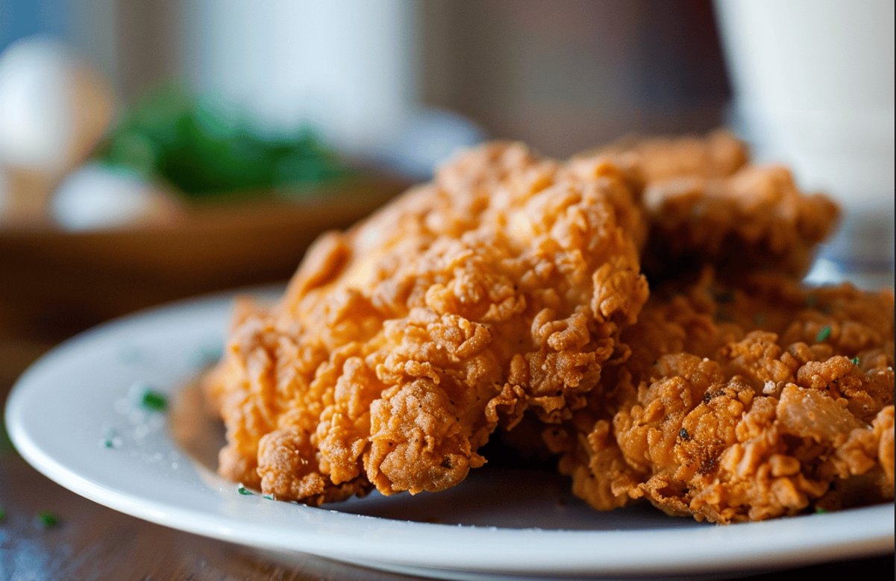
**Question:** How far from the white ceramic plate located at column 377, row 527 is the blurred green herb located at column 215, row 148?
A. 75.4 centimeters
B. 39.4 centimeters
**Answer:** B. 39.4 centimeters

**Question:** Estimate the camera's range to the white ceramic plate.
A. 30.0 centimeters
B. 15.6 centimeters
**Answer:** A. 30.0 centimeters

